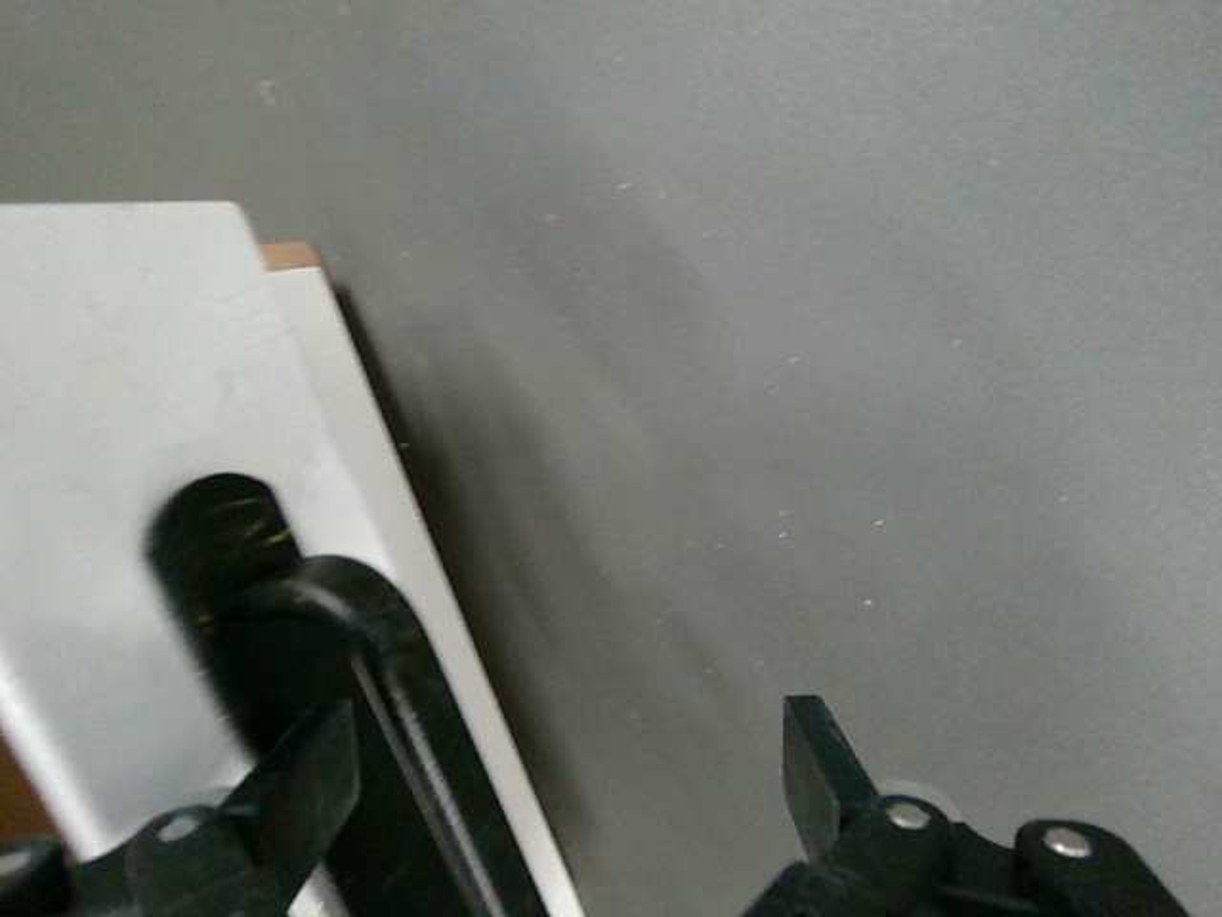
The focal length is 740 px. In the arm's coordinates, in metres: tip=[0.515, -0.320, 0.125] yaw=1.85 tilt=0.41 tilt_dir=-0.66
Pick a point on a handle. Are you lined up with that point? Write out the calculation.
Handle: at (390, 736)
Going straight down, the gripper lands at: (704, 521)
Gap right in the image: about -0.027 m
Gap up in the image: about 0.016 m, ignoring height (the point only appears below the landing spot because of the viewpoint)
Image right, in the arm's axes = (cos(yaw), sin(yaw)) = (cos(1.85), sin(1.85)) = (-0.276, 0.961)
Image up, in the arm's axes = (-sin(yaw), cos(yaw)) = (-0.961, -0.276)
Move = gap right * image right + gap up * image up = -0.027 * (-0.276, 0.961) + 0.016 * (-0.961, -0.276) = (-0.008, -0.030) m
Target = tip + move = (0.515, -0.320) + (-0.008, -0.030) = (0.507, -0.350) m
Length of the move = sqrt((-0.008)^2 + (-0.030)^2) = 0.031 m
Lined up (within 0.02 m)? 0.031 >= 0.02, so no
